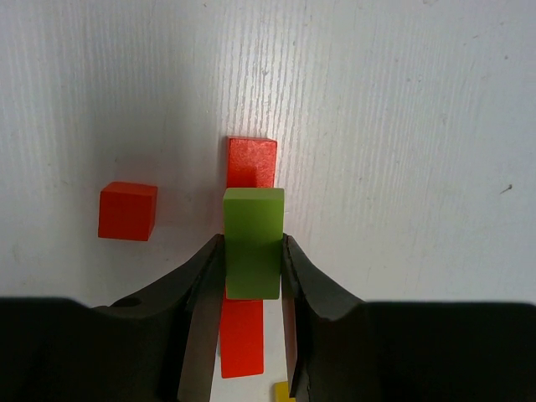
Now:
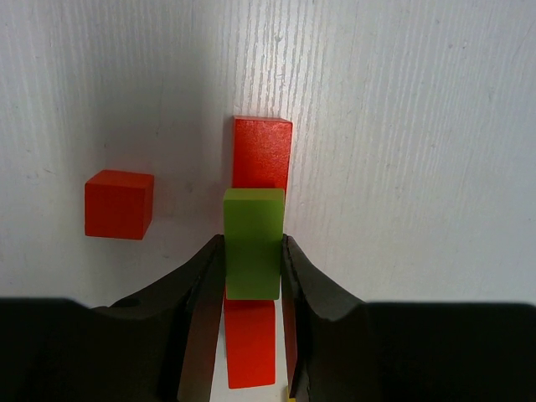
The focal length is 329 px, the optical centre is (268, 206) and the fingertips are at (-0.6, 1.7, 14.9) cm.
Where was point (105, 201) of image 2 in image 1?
[117, 207]
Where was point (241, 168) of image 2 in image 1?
[234, 180]
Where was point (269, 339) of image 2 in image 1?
[258, 333]
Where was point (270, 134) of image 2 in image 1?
[259, 151]
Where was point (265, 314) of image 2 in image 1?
[254, 310]
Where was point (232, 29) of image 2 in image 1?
[226, 64]
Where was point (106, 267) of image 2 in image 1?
[111, 269]
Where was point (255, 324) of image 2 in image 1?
[245, 319]
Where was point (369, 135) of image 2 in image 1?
[343, 153]
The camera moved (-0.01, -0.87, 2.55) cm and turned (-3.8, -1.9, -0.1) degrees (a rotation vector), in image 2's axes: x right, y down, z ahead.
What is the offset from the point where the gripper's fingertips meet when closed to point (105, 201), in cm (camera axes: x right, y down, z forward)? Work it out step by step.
In image 1: (117, 207)
Lens distortion: small
With the camera's turn undone = (117, 207) rotated by (3.8, 1.9, 0.1) degrees = (130, 185)
Parallax in x = 130 - 105 = 25 px
Pixels from centre = 130 - 268 = -138 px
Depth = (focal length * move right - pixels from centre * move ahead) / parallax = (329 * (-0.01) - (-138) * 2.55) / 25 = (-3.29 - (-351.9)) / 25 = 348.61 / 25 = 13.9 cm
Right of the camera = (x - centre x) * depth / focal length = (105 - 268) * 13.9 / 329 = -6.9 cm
Down from the camera = (y - centre y) * depth / focal length = (201 - 206) * 13.9 / 329 = -0.2 cm
Offset = (right, down, depth) - fingertips = (-6.9, -0.2, 13.9) - (-0.6, 1.7, 14.9) = (-6.3, -1.9, -1.0) cm
Between the fingers? no
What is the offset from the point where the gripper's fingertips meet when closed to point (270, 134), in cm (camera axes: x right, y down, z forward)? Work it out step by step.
In image 1: (259, 151)
Lens distortion: small
With the camera's turn undone = (259, 151) rotated by (3.8, 1.9, 0.1) degrees = (270, 128)
Parallax in y = 128 - 134 = -6 px, too small to triangulate
Estimated depth ~ 14.3 cm
Right of the camera = (x - centre x) * depth / focal length = (270 - 268) * 14.3 / 329 = 0.1 cm
Down from the camera = (y - centre y) * depth / focal length = (134 - 206) * 14.3 / 329 = -3.1 cm
Offset = (right, down, depth) - fingertips = (0.1, -3.1, 14.3) - (-0.6, 1.7, 14.9) = (0.7, -4.8, -0.6) cm
Between the fingers? no
